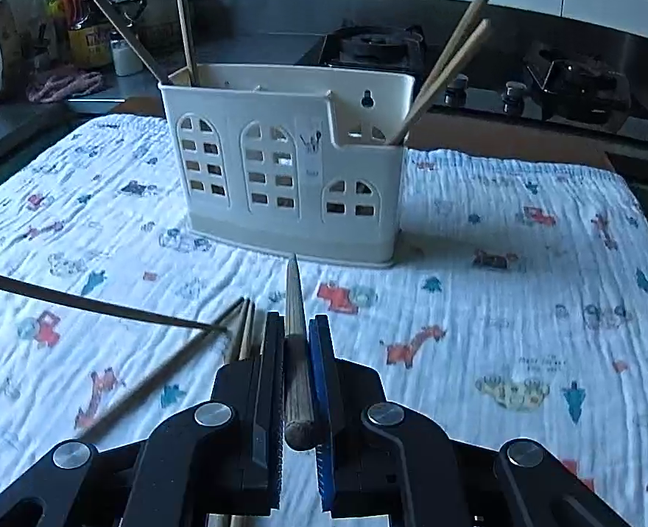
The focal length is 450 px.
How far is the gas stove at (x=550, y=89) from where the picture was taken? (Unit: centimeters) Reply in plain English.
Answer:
Looking through the camera, the gas stove at (x=550, y=89) is about 74.7 cm away.
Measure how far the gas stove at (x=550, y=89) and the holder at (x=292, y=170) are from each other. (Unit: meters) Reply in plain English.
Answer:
Taking depth into account, the gas stove at (x=550, y=89) and the holder at (x=292, y=170) are 0.673 m apart.
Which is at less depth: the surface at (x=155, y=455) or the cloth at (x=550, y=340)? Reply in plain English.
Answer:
Depth-wise, of the surface at (x=155, y=455) and the cloth at (x=550, y=340), the nearer is the surface at (x=155, y=455).
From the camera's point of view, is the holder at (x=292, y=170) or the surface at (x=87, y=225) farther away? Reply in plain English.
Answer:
In terms of distance to the camera, between the surface at (x=87, y=225) and the holder at (x=292, y=170) the larger belongs to the surface at (x=87, y=225).
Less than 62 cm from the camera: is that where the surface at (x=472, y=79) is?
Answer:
No
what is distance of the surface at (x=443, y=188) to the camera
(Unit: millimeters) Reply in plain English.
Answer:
From the lens, the surface at (x=443, y=188) is about 465 mm away.
